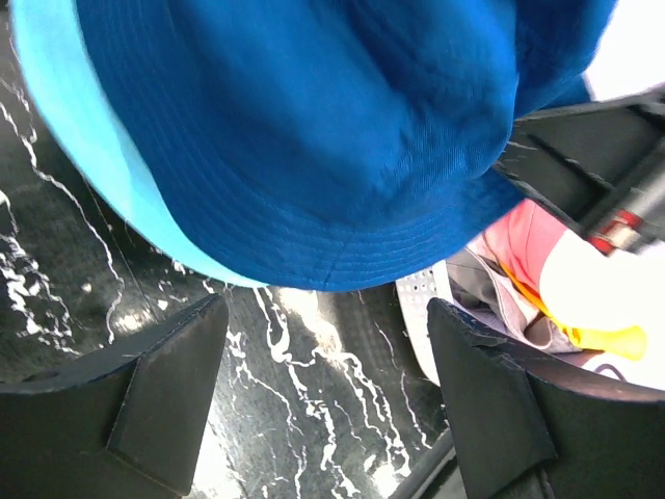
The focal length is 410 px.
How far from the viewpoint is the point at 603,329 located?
0.403m

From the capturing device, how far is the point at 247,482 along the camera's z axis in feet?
1.005

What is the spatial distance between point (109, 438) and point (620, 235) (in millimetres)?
204

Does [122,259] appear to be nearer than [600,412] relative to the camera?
No

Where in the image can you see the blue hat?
(313, 136)

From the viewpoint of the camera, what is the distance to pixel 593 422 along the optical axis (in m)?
0.059

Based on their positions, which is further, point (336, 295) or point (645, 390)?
point (336, 295)

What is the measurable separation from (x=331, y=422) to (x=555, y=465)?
31.0 cm

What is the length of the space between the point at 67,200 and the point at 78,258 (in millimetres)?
39

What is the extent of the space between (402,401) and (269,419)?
145 millimetres

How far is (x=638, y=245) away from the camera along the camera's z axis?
177mm

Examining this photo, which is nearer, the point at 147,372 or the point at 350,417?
the point at 147,372

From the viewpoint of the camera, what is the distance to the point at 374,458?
0.375 metres

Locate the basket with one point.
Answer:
[421,306]

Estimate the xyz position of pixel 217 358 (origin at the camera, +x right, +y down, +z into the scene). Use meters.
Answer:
(-0.040, 0.036, 0.137)

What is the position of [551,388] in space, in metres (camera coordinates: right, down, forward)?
(0.038, 0.024, 0.071)

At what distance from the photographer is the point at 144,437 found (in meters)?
0.081

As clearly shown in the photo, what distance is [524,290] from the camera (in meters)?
0.432

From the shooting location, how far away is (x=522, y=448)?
8.0cm
